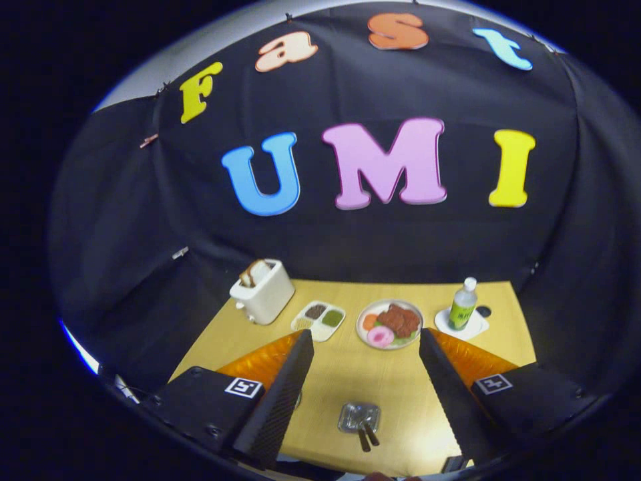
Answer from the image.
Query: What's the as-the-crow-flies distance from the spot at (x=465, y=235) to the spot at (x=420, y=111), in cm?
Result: 50.8 centimetres.
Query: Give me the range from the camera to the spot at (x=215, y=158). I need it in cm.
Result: 76.9 centimetres.
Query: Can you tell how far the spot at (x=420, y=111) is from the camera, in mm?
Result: 475 millimetres.
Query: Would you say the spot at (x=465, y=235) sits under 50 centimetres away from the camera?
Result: No.
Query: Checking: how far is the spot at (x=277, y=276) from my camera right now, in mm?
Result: 780 millimetres.
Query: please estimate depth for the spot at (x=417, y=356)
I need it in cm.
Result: 46.4 centimetres.
